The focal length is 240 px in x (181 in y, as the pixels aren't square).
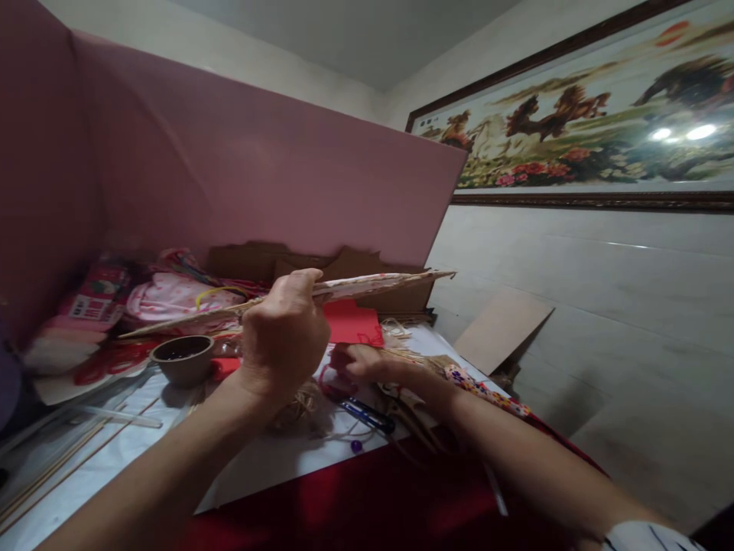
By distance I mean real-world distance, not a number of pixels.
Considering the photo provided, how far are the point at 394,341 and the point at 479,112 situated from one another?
1.911 m

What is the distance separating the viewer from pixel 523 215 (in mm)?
1395

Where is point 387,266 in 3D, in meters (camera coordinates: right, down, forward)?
(0.056, -0.035, 0.697)

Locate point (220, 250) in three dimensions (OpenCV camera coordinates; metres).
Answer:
(-0.345, -0.077, 0.537)

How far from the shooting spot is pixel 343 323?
0.566 meters

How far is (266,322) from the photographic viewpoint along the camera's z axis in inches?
6.24

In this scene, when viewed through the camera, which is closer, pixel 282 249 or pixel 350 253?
pixel 282 249

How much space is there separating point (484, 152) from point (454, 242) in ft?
2.434

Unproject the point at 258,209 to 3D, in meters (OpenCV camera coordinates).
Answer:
(-0.248, -0.200, 0.531)

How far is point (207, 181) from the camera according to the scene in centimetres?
47.4

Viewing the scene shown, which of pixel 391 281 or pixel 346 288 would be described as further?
pixel 391 281

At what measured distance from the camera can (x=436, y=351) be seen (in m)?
0.566

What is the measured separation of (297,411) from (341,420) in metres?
0.088

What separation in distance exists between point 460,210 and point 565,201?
0.587 meters

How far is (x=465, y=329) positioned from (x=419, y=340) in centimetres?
122.7

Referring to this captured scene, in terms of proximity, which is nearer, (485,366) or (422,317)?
(422,317)

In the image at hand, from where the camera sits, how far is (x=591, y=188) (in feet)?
3.802

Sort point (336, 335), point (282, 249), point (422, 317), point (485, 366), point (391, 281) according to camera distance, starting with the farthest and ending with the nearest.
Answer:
point (485, 366), point (422, 317), point (282, 249), point (336, 335), point (391, 281)

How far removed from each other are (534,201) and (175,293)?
5.314 feet

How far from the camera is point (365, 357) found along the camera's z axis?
33.6 centimetres

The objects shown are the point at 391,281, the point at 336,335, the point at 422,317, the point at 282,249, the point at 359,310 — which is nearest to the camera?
the point at 391,281

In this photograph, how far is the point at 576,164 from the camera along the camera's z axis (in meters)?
1.195

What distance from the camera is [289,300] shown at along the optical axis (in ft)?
0.537
